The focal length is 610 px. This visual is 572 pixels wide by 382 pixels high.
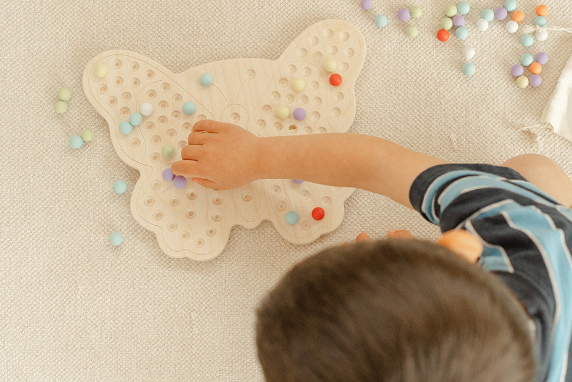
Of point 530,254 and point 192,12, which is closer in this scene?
point 530,254

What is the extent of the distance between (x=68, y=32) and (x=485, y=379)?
2.20 feet

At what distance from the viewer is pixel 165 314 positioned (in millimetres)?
804

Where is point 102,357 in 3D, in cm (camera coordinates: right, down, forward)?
(-22, 21, 81)

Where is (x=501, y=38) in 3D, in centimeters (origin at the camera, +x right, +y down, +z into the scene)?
(29, -20, 79)

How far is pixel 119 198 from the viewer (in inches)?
31.9

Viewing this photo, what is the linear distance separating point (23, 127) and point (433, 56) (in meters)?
0.53

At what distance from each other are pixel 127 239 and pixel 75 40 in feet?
0.86

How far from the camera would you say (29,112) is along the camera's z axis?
2.69 feet

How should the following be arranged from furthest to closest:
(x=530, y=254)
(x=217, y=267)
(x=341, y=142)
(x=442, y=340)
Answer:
(x=217, y=267)
(x=341, y=142)
(x=530, y=254)
(x=442, y=340)

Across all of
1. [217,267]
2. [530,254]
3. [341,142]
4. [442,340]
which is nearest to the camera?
[442,340]

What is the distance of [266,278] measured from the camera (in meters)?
0.79

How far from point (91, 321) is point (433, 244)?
52 centimetres

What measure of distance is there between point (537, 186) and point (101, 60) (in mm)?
553

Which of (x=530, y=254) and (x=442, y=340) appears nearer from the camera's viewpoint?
(x=442, y=340)

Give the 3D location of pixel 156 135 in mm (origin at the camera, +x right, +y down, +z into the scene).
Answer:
(-161, -71, 794)

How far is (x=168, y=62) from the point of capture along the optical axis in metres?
0.81

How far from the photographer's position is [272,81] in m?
0.79

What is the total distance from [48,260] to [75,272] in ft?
0.12

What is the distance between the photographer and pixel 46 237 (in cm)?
81

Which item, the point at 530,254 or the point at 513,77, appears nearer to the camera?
the point at 530,254

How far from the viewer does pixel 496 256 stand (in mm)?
489

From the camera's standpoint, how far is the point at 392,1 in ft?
2.61
